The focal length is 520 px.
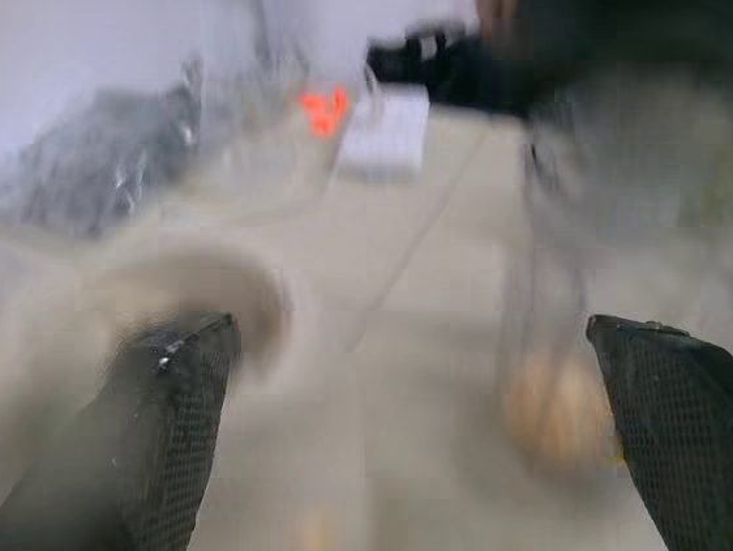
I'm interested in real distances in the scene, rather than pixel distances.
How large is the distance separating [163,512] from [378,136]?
56.3cm

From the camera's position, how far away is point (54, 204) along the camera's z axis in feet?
1.545

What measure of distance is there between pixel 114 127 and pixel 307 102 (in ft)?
0.802

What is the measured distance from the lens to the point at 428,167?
57.6 cm

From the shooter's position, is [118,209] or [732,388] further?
[118,209]

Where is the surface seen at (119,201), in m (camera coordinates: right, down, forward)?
(-0.229, -0.069, 0.478)

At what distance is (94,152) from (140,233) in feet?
0.358

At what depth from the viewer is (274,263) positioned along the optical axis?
0.623 feet

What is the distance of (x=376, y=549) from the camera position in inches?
9.91

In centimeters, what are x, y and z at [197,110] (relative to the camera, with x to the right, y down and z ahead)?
(-17.6, -17.3, 54.2)

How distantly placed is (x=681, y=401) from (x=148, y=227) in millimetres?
481

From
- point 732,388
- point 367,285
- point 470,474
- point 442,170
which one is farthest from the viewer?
point 442,170

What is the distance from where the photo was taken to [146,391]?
0.203ft

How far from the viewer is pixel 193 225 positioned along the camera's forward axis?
486 millimetres

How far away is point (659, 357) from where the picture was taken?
77 millimetres

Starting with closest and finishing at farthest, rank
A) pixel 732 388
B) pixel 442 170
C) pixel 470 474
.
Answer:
1. pixel 732 388
2. pixel 470 474
3. pixel 442 170

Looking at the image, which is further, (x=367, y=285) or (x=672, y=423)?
(x=367, y=285)

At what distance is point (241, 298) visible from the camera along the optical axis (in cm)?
19.0

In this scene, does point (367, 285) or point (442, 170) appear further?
point (442, 170)

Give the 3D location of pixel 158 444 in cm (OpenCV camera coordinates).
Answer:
(-2.5, 2.1, 6.2)

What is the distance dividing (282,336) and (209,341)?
3.52 inches

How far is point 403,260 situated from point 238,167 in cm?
20.8

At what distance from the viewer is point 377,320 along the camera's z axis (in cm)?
38.5
